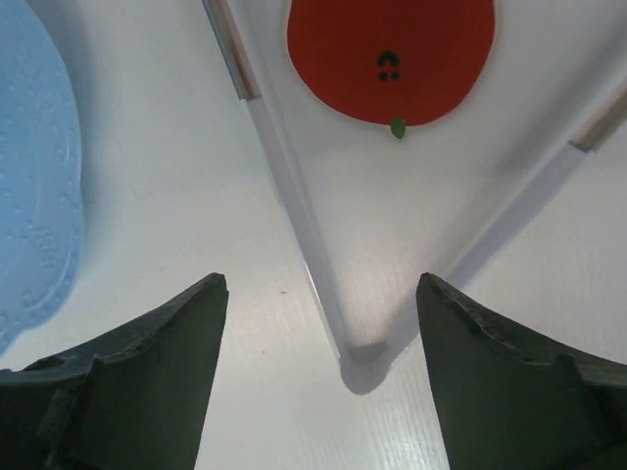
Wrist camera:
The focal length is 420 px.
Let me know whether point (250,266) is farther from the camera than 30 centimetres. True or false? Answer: False.
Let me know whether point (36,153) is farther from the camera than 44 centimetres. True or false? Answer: False.
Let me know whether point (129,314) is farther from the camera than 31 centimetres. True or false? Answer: False.
